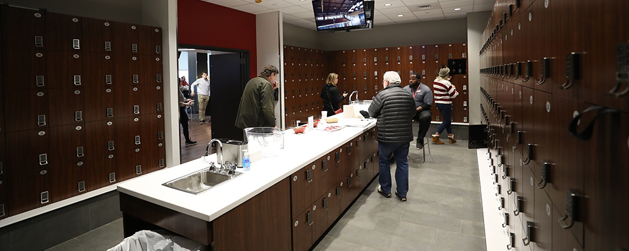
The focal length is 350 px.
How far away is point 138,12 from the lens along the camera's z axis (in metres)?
4.80

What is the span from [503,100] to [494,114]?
86cm

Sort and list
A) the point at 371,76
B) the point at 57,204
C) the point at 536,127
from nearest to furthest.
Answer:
the point at 536,127 → the point at 57,204 → the point at 371,76

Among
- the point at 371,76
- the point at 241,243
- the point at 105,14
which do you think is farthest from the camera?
the point at 371,76

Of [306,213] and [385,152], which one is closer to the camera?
[306,213]

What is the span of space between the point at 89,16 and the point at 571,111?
4.94m

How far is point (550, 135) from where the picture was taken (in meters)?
1.37

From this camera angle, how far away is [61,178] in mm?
3484

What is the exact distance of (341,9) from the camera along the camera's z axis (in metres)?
4.99

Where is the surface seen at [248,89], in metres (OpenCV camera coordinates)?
(-0.87, -0.48, 4.55)

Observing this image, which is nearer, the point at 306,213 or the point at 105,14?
the point at 306,213

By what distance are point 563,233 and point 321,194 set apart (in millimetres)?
2083

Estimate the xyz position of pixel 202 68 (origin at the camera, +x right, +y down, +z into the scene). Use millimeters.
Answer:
(-4445, -2279, 13680)

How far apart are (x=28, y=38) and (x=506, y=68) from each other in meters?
4.10

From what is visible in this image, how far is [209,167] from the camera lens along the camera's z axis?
8.67ft

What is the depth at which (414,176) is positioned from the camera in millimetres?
5332

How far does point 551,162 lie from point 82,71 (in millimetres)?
4124

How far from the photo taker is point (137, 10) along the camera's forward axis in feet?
15.7

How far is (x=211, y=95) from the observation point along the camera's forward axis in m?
7.54

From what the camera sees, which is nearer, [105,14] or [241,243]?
[241,243]

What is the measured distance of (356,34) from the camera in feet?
33.8

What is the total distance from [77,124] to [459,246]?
397cm

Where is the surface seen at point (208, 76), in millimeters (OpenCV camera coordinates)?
(-3671, -1689, 11969)
